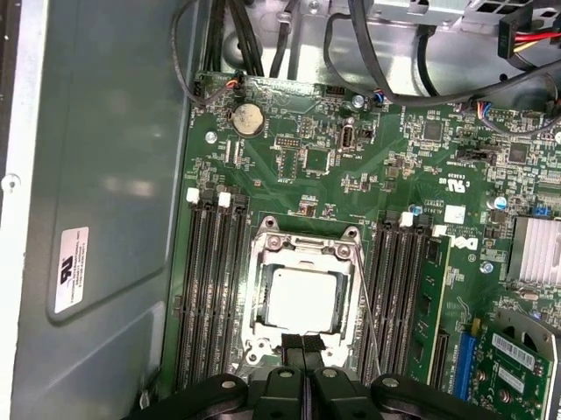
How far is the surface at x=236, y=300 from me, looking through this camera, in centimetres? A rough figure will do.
Approximately 24 centimetres.
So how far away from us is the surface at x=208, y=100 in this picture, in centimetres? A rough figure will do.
Approximately 22 centimetres.
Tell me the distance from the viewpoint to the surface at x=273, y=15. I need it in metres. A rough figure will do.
Approximately 0.24 metres.
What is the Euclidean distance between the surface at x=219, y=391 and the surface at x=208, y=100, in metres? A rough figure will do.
Approximately 0.17 metres.
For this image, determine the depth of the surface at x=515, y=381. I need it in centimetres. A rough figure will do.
Approximately 18 centimetres.
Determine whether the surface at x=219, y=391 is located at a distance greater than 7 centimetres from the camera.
Yes.
